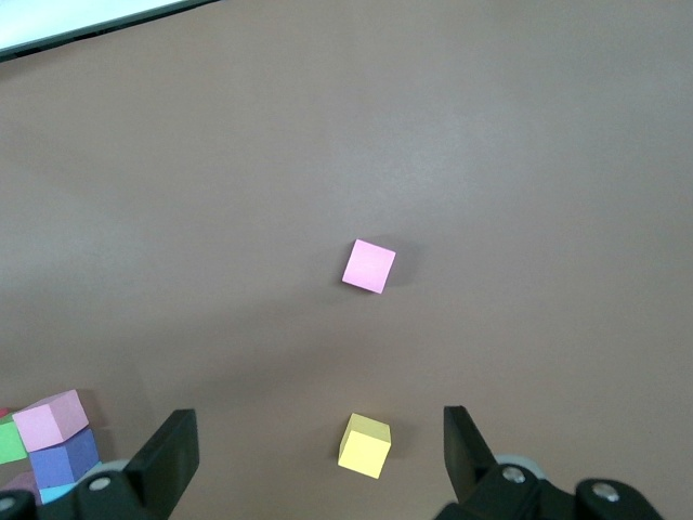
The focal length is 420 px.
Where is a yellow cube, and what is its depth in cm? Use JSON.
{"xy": [366, 446], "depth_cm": 61.5}
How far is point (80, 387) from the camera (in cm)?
68.1
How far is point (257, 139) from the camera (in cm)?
63.8
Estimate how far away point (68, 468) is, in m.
0.62
